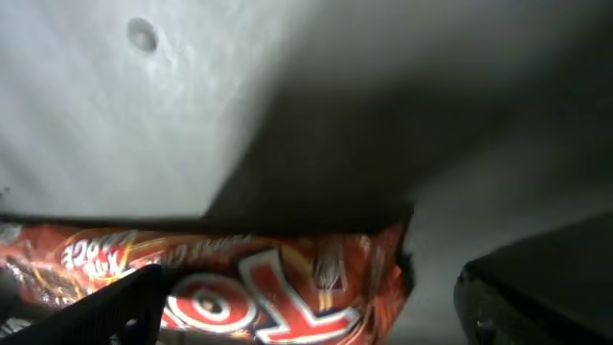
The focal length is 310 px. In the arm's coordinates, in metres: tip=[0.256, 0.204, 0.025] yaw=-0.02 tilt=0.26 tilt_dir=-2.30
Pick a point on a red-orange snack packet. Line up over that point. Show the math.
Red-orange snack packet: pixel (240, 279)
Spot straight below the gripper: (305, 283)
Gap right in the picture ≈ -0.017 m
Gap up in the picture ≈ 0.009 m
Picture right, in the arm's axes = (cos(yaw), sin(yaw)) = (cos(-0.02), sin(-0.02)) = (1.000, -0.020)
Picture up, in the arm's axes = (-sin(yaw), cos(yaw)) = (0.020, 1.000)
Move = gap right × picture right + gap up × picture up = -0.017 × (1.000, -0.020) + 0.009 × (0.020, 1.000) = (-0.017, 0.009) m
Goal = tip + move = (0.256, 0.204) + (-0.017, 0.009) = (0.239, 0.213) m
Length of the move = √((-0.017)² + 0.009²) = 0.019 m
Lined up before the move (within 0.02 m)? 0.019 < 0.02, so yes
